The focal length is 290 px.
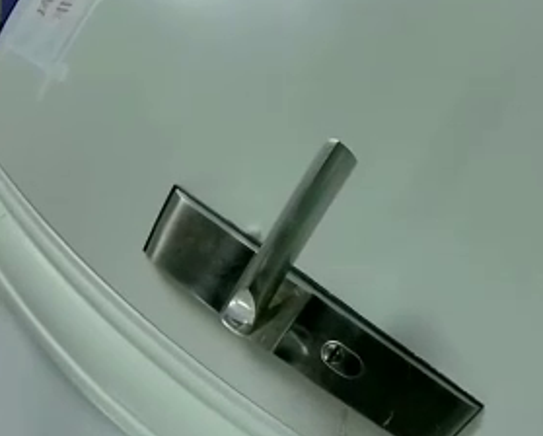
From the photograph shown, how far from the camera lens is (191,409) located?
24.7 centimetres

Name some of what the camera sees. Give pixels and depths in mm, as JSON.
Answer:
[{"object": "keyhole", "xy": [341, 361], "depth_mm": 206}, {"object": "lever handle", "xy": [300, 238], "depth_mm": 175}]

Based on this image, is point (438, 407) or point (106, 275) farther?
point (106, 275)

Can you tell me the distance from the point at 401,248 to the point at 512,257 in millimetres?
90

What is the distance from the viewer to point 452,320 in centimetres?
18.8

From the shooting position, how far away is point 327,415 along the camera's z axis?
0.703 feet

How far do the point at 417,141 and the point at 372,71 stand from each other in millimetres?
69

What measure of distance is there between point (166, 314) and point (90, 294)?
0.10 metres

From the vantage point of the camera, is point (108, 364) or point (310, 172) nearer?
point (310, 172)

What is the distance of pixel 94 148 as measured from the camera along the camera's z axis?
1.049ft

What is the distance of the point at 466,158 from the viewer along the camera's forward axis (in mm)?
199

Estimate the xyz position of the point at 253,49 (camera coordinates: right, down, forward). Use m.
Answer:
(-0.020, -0.150, 0.266)

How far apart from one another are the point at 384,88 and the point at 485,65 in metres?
0.09

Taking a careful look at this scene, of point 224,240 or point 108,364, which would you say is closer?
point 224,240

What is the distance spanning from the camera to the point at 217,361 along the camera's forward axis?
253 mm

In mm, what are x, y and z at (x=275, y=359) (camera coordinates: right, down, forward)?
(0, 119, 235)

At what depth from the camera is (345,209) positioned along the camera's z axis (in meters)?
0.22

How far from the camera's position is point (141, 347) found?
0.903 ft
